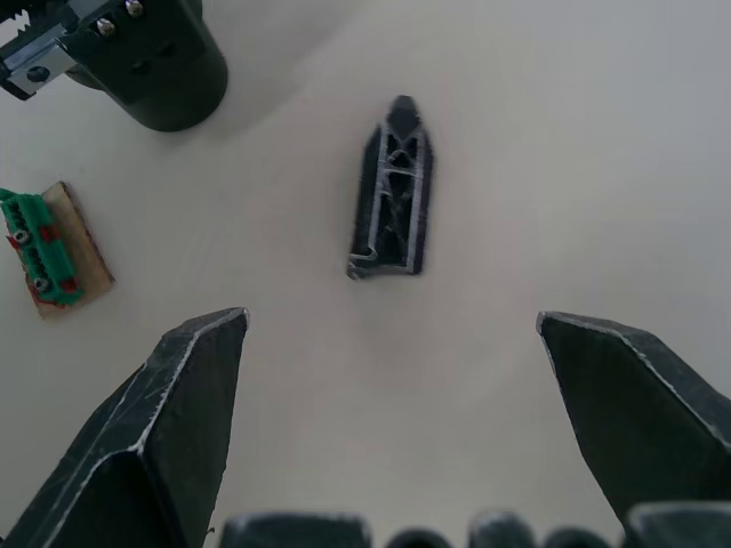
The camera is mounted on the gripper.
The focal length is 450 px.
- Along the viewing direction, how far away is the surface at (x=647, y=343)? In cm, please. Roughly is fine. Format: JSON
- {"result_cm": 7}
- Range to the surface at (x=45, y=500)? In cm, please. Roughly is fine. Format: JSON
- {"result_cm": 5}
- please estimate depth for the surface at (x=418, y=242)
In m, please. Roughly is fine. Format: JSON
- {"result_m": 0.16}
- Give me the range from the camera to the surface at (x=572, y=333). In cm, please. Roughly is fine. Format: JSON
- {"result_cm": 9}
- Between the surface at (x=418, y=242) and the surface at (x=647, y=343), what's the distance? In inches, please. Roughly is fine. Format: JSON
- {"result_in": 4}
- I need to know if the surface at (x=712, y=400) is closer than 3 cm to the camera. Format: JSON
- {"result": false}
